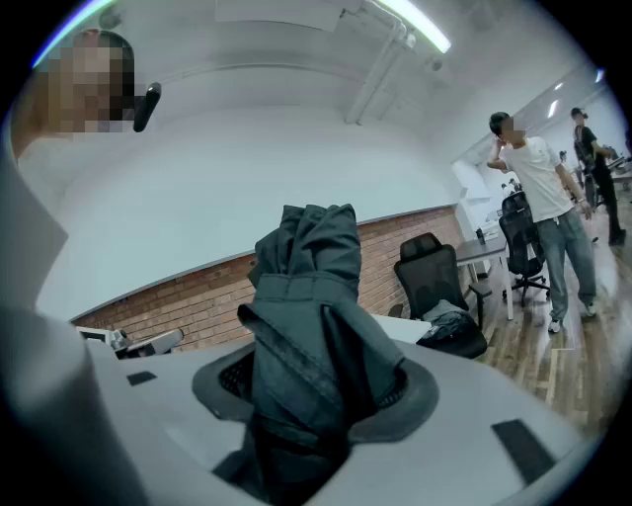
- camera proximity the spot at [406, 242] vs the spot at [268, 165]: The spot at [268, 165].
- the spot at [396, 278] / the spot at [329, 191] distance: 0.96 metres.
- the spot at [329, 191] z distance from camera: 1.10 metres.
